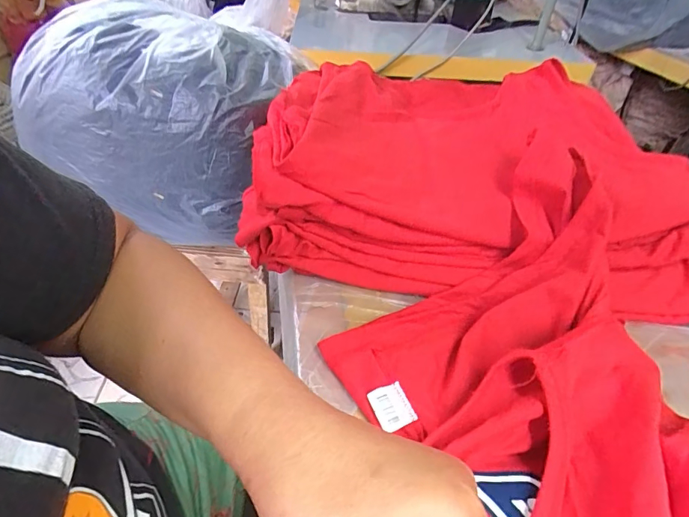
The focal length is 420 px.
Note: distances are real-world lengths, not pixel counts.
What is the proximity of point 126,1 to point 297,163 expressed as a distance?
0.61 meters

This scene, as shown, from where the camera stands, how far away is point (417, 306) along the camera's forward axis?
0.43 metres

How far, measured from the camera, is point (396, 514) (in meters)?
0.13

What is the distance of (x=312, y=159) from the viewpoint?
1.293 ft

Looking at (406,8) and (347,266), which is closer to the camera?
(347,266)

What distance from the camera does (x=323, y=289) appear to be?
443mm

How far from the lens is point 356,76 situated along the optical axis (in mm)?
570

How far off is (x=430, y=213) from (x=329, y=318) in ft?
0.52

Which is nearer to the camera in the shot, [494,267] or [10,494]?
[10,494]

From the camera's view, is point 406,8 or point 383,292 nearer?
point 383,292

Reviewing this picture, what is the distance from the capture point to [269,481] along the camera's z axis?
0.15m

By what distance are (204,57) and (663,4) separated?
0.83 meters

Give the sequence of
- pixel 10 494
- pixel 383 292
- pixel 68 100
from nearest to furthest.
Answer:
pixel 10 494, pixel 383 292, pixel 68 100

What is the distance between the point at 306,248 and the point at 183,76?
14.12 inches

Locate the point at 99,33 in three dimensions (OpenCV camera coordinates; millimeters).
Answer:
(-381, -349, 633)

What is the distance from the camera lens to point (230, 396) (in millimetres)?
169

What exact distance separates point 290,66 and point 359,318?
18.82 inches

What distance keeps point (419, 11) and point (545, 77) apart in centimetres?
37.0

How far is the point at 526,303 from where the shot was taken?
40.3cm

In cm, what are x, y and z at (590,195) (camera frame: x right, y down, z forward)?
(22.7, -5.9, 40.9)

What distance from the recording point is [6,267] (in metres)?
0.18

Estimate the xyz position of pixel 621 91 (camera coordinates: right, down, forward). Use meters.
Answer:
(0.675, -0.411, 1.083)

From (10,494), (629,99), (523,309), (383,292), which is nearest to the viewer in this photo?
(10,494)
